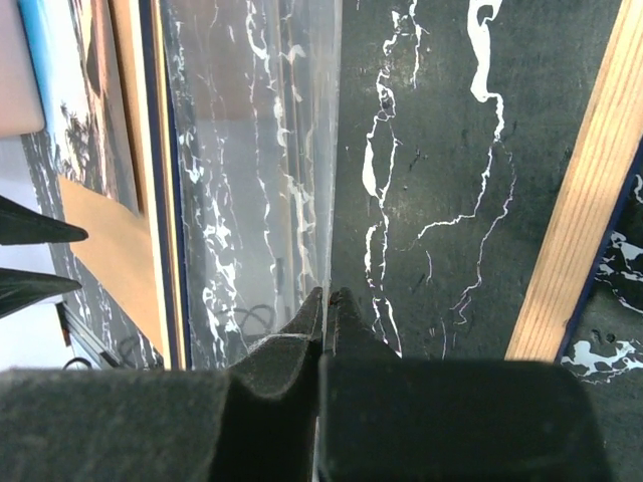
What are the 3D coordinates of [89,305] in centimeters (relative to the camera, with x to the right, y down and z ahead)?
(-36.1, 10.1, 70.3)

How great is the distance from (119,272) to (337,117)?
0.41 m

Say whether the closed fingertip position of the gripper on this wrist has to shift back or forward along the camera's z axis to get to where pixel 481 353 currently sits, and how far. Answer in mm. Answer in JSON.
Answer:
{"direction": "forward", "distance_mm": 43}

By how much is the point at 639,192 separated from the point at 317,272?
0.571 feet

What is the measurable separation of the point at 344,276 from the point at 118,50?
29.5cm

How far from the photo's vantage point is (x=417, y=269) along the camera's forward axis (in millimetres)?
212

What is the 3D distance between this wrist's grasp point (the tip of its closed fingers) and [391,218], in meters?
0.08

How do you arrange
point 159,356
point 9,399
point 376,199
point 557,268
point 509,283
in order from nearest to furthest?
1. point 9,399
2. point 557,268
3. point 509,283
4. point 376,199
5. point 159,356

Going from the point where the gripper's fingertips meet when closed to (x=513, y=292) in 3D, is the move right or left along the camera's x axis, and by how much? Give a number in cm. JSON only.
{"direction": "right", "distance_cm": 7.8}

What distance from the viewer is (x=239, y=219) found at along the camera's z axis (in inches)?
12.63

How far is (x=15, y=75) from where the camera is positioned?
22.37 inches

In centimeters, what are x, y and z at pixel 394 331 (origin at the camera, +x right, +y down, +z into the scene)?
(4.0, 4.9, 23.5)

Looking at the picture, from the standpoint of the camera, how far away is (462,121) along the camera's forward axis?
6.94 inches

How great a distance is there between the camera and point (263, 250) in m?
0.31

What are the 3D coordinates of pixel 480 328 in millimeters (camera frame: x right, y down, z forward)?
(73, 40, 194)

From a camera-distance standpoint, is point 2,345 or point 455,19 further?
point 2,345

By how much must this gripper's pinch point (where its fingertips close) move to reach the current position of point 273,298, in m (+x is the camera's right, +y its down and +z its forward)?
(-0.036, 0.022, 0.164)

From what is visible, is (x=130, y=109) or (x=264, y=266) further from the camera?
(x=130, y=109)

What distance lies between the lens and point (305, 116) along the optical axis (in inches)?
9.62

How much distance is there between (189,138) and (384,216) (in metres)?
0.19

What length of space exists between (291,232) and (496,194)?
0.458ft

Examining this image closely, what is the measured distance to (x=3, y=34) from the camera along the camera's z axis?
0.55 meters

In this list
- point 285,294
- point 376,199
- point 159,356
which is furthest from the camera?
point 159,356

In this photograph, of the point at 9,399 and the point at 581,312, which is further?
the point at 581,312

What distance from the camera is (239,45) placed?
27.1cm

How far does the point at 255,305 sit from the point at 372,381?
309 millimetres

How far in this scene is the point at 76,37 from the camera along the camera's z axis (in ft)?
1.47
